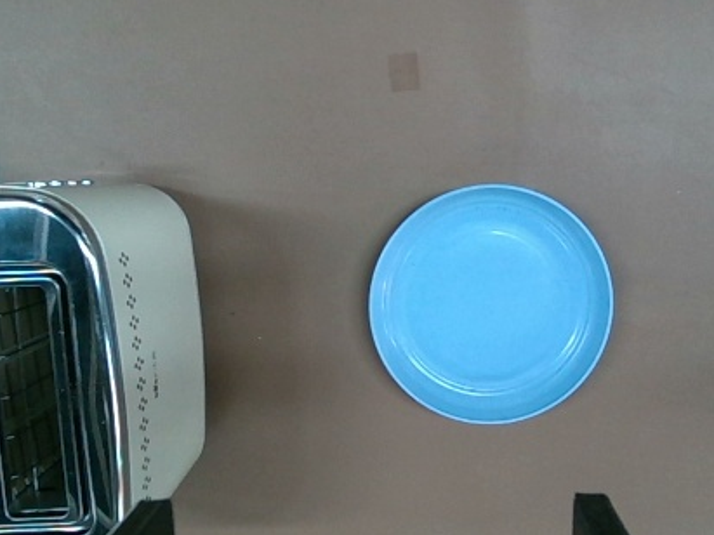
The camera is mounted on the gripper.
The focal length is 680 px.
The side of the image the blue plate at (490, 292) must move toward to reach the toaster is the left.
Pushing the blue plate at (490, 292) to the toaster moves it, in depth from the camera, closer
